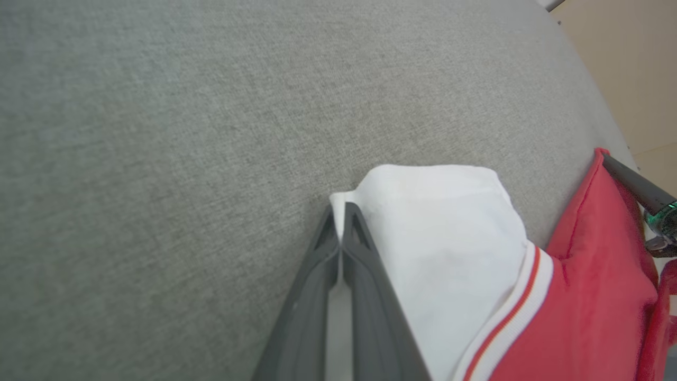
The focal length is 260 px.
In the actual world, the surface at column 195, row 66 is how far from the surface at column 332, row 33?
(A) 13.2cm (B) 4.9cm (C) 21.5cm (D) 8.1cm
(D)

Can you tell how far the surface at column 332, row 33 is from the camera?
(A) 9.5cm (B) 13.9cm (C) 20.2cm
(B)

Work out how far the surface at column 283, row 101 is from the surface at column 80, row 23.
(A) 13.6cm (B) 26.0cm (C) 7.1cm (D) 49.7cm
(C)

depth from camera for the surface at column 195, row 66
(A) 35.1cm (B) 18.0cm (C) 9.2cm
(C)

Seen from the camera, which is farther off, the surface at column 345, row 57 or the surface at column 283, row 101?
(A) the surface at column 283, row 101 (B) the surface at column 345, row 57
(B)

